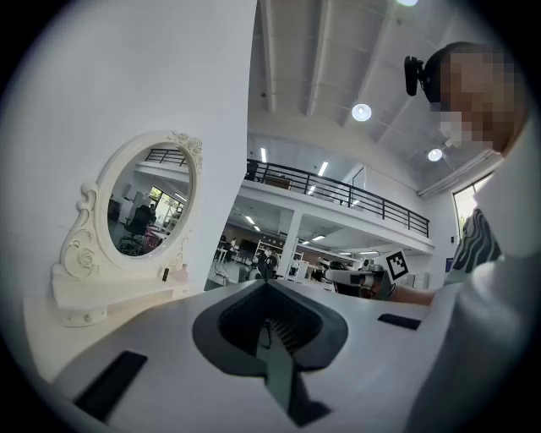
I need to know: is the spot at (379, 230) over 200 cm from the camera?
yep
Say the depth of the spot at (270, 101). Answer in centimetres. Digits only.
348
how far apart the spot at (341, 173) and the spot at (352, 204)
Answer in centimetres. Digits only.
220
How far do you reckon the spot at (379, 230) is from the spot at (351, 183) (centimetres)? Digits only.
254
How far away from the viewer does the spot at (351, 183) sit (centimetres)? Digits only.
464
